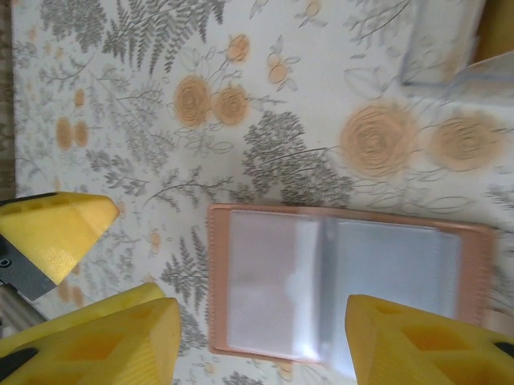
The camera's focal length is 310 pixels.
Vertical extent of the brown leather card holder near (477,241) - 3 cm
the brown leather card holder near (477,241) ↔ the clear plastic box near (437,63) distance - 9 cm
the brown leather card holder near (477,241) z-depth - 15 cm
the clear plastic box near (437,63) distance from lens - 15 cm
